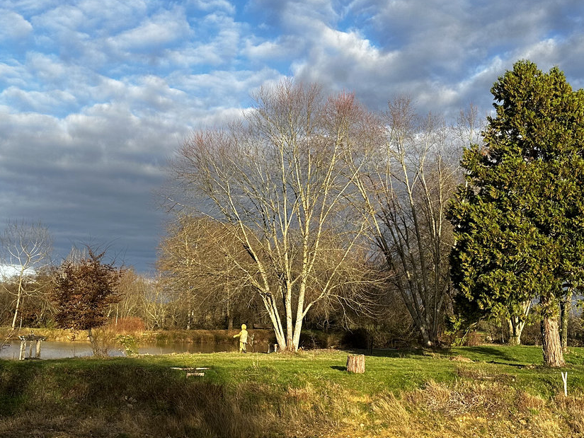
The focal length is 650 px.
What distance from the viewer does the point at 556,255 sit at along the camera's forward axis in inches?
1089

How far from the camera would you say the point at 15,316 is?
49.1 m

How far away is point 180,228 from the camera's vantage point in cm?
3909

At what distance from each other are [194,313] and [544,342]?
40507 mm

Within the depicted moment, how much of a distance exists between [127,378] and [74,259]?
21711 millimetres

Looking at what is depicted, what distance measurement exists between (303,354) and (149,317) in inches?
1437

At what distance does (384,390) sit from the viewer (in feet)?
71.8

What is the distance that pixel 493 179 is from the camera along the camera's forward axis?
2939cm

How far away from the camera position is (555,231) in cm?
2817

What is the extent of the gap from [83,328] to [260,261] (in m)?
9.97

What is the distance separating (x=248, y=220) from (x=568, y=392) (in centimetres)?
1875

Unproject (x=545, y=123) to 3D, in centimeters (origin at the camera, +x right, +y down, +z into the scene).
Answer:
(1109, -414, 2922)

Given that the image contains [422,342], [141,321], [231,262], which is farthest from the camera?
[141,321]

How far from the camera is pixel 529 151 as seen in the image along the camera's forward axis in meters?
29.9

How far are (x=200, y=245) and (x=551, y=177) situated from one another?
61.2 feet

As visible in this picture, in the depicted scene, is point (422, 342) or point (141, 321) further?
point (141, 321)

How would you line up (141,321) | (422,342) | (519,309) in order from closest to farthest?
1. (519,309)
2. (422,342)
3. (141,321)

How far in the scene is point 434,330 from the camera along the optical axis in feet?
131

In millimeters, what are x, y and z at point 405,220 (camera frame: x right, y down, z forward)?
(7365, 148, 42883)

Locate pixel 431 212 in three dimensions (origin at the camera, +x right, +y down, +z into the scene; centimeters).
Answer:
(859, -34, 4065)

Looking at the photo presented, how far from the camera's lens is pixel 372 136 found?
37.8m

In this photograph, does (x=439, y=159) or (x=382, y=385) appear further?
(x=439, y=159)

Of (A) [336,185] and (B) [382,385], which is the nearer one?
(B) [382,385]
